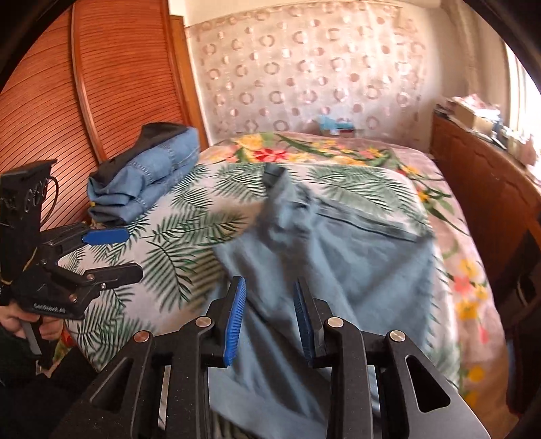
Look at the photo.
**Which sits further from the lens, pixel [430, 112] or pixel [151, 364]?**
pixel [430, 112]

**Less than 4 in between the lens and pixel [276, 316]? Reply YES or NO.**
NO

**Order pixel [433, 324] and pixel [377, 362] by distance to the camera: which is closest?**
pixel [377, 362]

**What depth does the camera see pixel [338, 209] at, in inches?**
10.9

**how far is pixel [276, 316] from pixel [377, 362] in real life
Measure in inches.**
4.3

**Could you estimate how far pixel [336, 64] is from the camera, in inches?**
53.3

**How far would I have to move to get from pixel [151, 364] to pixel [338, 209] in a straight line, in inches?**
10.7

